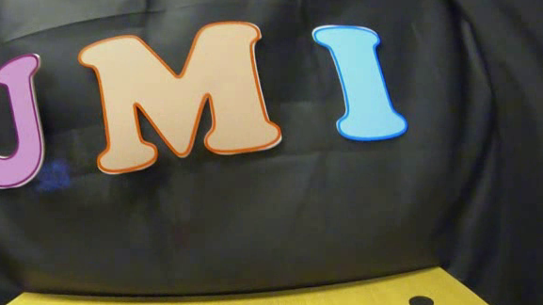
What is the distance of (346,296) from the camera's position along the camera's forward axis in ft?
1.906

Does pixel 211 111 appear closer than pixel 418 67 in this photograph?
Yes

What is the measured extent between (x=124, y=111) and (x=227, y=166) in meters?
0.230

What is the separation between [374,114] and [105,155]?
0.572 meters

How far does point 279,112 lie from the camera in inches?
23.92

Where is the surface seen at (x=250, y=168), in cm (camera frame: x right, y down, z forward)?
(-4.0, 3.4, 58.2)

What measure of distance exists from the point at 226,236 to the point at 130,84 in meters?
0.392

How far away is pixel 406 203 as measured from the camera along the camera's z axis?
2.115 feet

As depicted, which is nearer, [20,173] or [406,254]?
[20,173]

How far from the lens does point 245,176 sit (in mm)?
579

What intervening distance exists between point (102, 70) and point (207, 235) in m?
0.438

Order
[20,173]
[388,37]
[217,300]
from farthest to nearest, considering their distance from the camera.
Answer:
[388,37] → [217,300] → [20,173]

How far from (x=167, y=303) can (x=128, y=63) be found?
59.5 cm

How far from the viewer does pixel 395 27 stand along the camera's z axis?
73.5 centimetres

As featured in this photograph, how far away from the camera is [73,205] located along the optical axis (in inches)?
20.01

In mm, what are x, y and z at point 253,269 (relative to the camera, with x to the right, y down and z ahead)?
(-29, 271, 579)

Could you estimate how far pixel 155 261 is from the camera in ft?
1.789

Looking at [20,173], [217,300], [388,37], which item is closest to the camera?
[20,173]

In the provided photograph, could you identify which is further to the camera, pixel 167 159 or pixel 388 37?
pixel 388 37

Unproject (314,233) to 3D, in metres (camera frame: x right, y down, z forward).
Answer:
(0.094, 0.184, 0.601)

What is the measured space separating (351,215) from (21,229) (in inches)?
28.72

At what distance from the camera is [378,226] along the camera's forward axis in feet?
2.065

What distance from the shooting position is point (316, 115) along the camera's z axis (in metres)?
0.626
